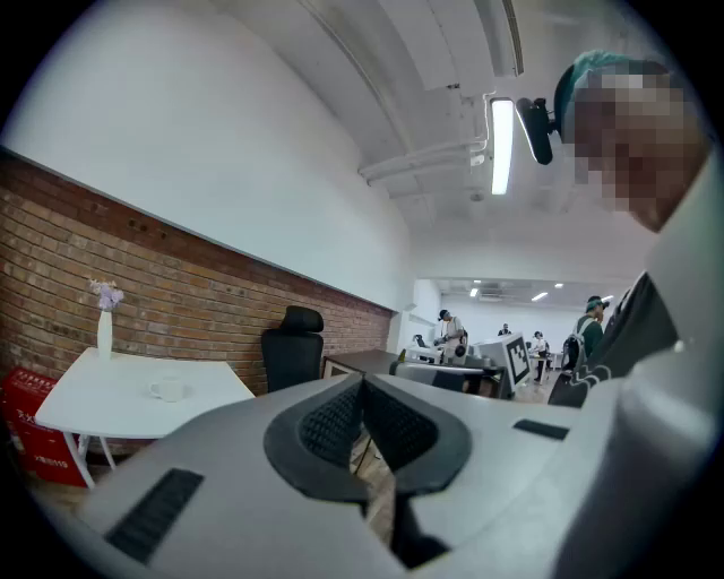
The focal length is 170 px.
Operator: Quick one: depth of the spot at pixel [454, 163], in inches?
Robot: around 57.6in
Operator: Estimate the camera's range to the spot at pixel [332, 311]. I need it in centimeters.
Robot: around 176.1cm
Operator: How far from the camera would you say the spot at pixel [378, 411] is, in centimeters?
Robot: around 8.8cm
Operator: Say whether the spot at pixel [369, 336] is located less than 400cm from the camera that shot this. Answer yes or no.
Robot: yes
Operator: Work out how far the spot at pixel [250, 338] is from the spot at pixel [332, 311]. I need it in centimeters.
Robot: around 86.3cm
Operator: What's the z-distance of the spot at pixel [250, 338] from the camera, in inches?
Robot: around 40.8in
